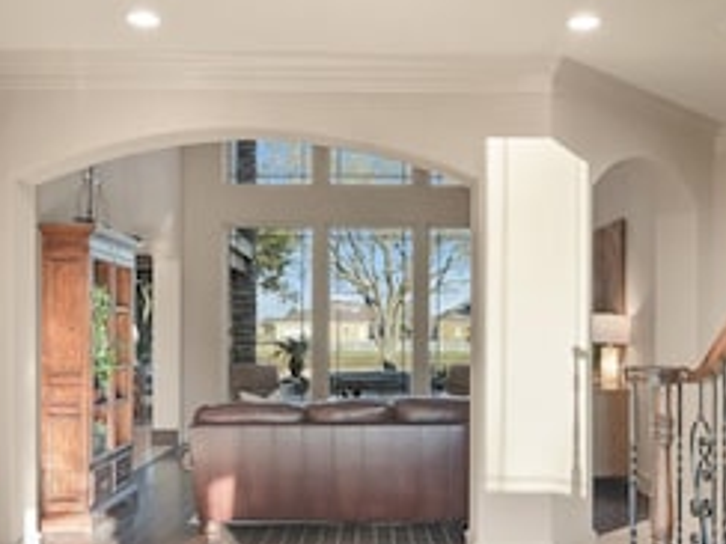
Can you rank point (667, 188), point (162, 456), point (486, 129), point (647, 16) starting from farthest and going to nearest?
point (162, 456) → point (667, 188) → point (486, 129) → point (647, 16)

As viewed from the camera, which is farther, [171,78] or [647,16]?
[171,78]

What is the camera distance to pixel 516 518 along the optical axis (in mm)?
5079

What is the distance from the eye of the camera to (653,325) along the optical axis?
7072 millimetres

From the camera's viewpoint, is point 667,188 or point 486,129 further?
point 667,188

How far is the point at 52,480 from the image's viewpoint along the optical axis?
6.00m

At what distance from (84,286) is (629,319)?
4.35m

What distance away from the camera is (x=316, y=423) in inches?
237

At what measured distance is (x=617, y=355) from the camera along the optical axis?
7680 millimetres

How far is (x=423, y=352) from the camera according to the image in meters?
10.8

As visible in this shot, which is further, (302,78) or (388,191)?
(388,191)

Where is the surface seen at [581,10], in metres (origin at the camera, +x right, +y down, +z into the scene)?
(1.03, -1.22, 4.39)

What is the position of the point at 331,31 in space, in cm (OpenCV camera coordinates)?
(-16, -122, 478)

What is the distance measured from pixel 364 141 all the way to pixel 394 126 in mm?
192

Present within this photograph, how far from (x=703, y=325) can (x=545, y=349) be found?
190cm

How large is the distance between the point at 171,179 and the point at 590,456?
6.61m

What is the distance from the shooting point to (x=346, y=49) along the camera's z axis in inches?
200

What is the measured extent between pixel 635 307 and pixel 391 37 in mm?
3783

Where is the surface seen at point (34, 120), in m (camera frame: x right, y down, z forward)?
(-1.87, -0.85, 5.30)

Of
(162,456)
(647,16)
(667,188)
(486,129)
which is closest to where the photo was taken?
(647,16)

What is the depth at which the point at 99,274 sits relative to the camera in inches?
279

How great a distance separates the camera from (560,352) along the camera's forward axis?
5241 mm

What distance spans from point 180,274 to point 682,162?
6.16 metres
